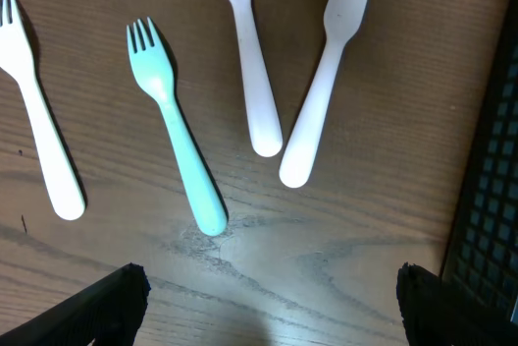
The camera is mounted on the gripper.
Approaching the white fork near 8,44 to sweep it apart from the teal fork near 152,69: come at it from the right or left, in camera terms?
A. left B. right
Answer:
B.
Camera's view: is leftward or rightward the way to push the teal fork near 152,69 so it ends up touching the white handle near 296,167?
A. rightward B. leftward
Answer:
A.
If the image is revealed gradually from the bottom up, which of the white handle or the white fork near 8,44 appears first?
A. the white fork B. the white handle
Answer:
B.
Told to pick the object farther right in the photo, which should the robot choose: the white handle or the white fork near 8,44?
A. the white fork B. the white handle
Answer:
B.
